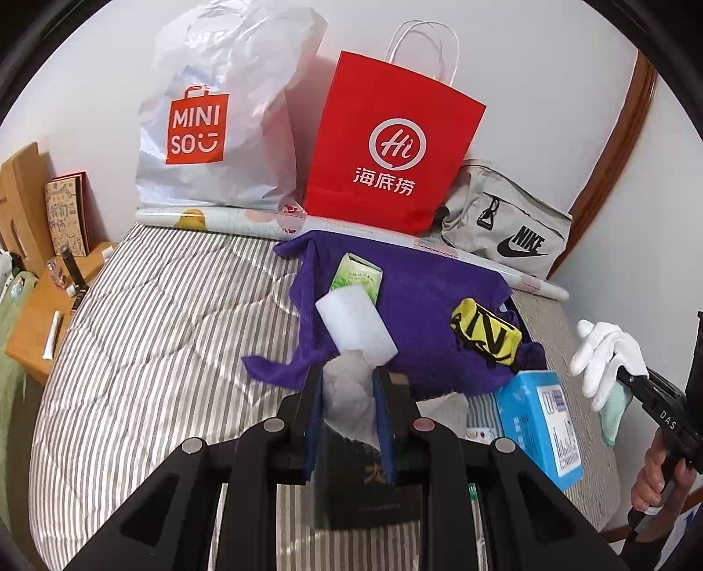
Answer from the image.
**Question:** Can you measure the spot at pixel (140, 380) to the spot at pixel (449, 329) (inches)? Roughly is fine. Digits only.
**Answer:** 14

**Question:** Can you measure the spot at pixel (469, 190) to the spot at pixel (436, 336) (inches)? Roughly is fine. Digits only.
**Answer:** 11

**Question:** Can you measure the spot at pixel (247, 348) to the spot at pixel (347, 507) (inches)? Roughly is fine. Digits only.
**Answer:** 7

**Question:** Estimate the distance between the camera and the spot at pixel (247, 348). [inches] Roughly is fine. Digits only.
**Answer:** 10

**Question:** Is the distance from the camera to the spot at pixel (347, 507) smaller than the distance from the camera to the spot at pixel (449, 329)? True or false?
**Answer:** True

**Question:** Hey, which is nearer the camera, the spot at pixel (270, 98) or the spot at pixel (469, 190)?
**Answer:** spot at pixel (270, 98)

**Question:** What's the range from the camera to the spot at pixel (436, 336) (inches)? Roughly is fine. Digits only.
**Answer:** 13

